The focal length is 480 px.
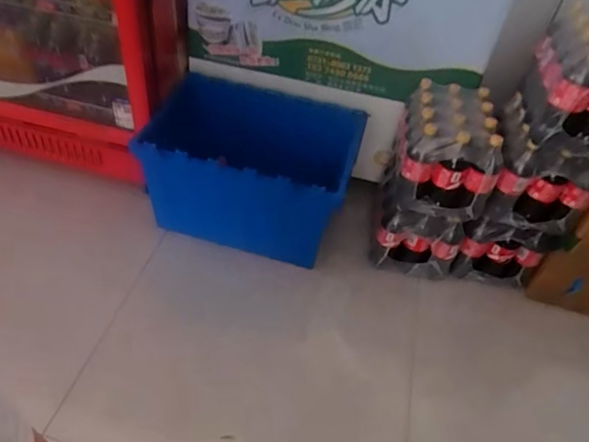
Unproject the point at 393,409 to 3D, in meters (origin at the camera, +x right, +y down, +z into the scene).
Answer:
(0.321, 0.612, 1.574)

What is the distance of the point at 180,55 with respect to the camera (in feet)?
4.66

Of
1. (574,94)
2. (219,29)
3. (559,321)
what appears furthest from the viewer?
(559,321)

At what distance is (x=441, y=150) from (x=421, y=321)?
0.57 m

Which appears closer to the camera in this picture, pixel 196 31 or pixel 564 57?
pixel 564 57

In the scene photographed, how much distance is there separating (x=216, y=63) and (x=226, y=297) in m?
0.77

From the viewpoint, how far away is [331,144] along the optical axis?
4.874 ft

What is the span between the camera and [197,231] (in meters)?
1.50

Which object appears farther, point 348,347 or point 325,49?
point 348,347

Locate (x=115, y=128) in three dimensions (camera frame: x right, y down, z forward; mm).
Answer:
(-536, -276, 1426)

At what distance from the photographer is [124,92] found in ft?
4.45

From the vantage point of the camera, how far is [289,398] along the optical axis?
1686 mm

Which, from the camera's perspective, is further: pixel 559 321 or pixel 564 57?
pixel 559 321

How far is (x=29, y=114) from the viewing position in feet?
4.77

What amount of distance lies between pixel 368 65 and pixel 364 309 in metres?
0.76

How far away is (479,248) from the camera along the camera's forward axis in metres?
1.43

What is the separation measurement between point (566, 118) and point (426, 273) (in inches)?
22.84

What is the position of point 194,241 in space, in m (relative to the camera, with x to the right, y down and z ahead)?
(-0.320, 0.066, 1.536)

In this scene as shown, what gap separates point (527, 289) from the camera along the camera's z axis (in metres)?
1.50

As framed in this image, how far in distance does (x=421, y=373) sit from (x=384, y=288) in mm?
300

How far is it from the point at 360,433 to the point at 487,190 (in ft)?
2.92

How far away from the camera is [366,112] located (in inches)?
60.34

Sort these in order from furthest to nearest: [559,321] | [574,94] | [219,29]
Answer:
1. [559,321]
2. [219,29]
3. [574,94]
